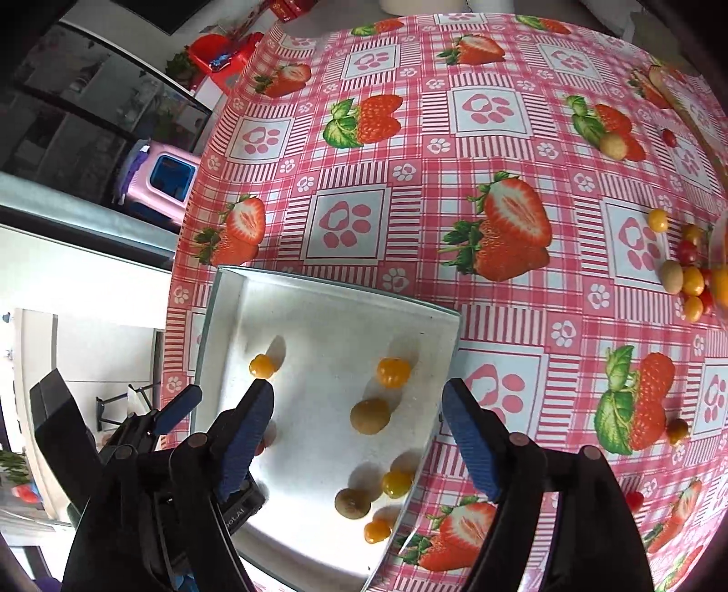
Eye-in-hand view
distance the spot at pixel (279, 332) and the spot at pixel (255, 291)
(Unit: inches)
about 2 in

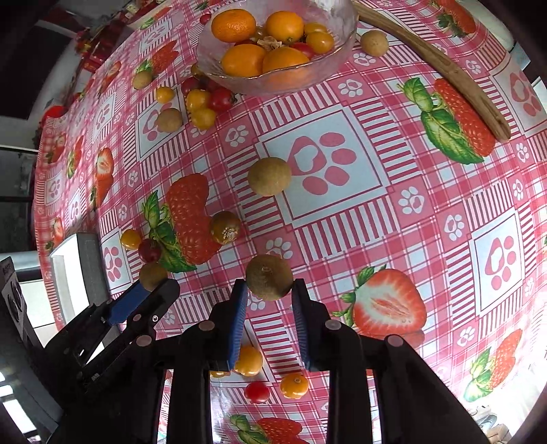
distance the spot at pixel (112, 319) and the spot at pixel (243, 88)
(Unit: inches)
about 8 in

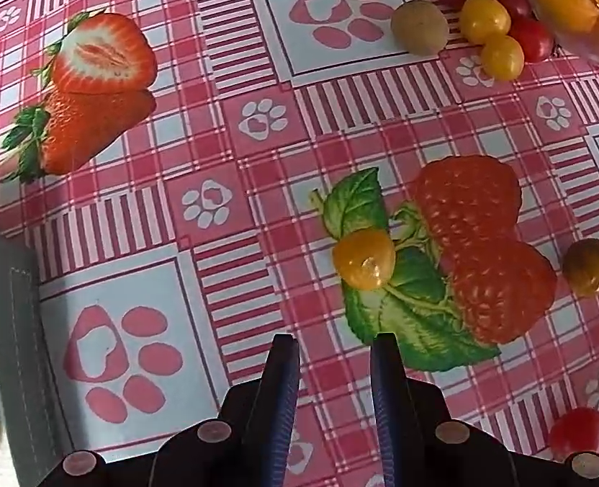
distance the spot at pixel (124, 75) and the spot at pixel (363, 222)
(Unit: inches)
about 5 in

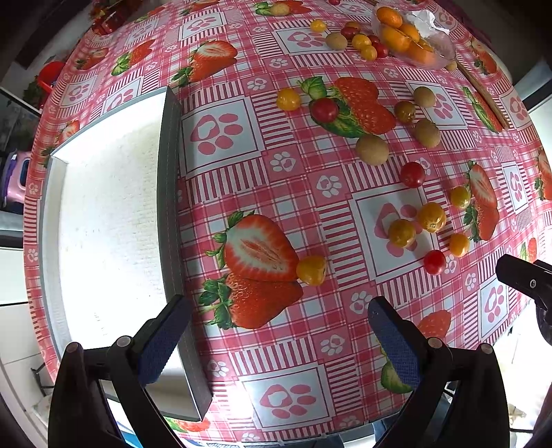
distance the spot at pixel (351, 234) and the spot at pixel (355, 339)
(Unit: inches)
about 3 in

